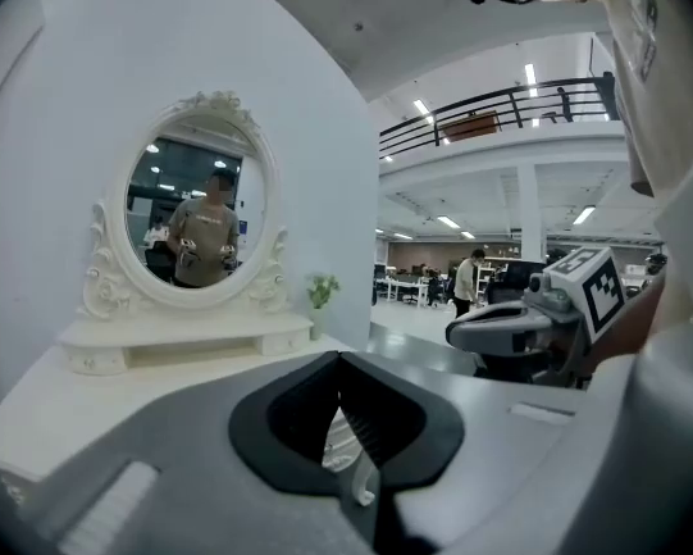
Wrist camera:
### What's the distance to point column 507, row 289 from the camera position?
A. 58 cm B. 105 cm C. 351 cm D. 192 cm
B.

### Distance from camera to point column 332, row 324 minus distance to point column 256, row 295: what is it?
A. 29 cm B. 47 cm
A.

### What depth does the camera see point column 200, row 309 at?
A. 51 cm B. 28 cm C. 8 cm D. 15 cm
A.

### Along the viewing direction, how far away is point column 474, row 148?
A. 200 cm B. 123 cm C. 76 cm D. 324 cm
A.

